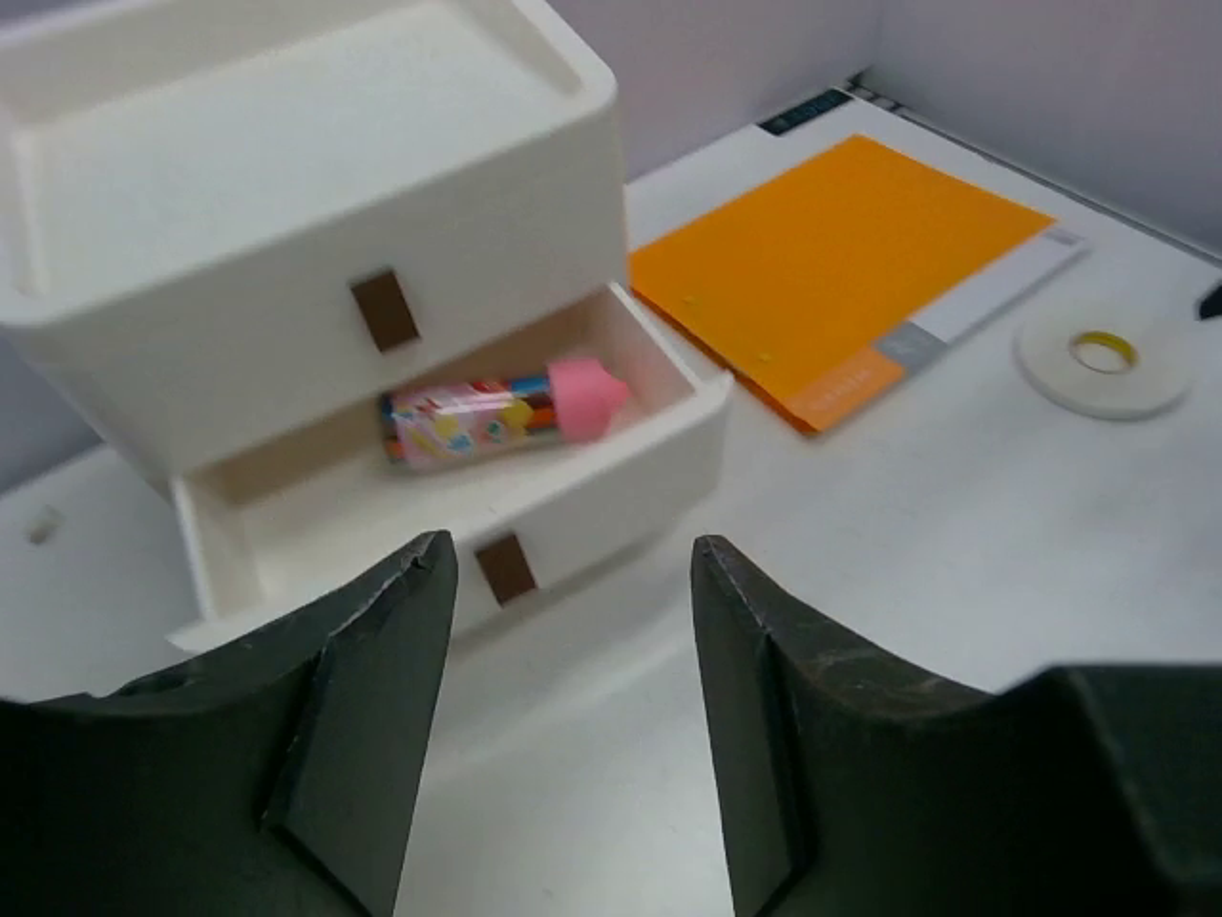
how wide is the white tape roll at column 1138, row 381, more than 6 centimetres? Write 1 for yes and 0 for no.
1
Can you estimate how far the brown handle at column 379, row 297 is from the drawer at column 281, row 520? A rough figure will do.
Roughly 16 centimetres.
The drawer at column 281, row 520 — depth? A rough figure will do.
Close to 43 centimetres.
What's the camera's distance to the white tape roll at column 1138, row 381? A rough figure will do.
51 centimetres from the camera.
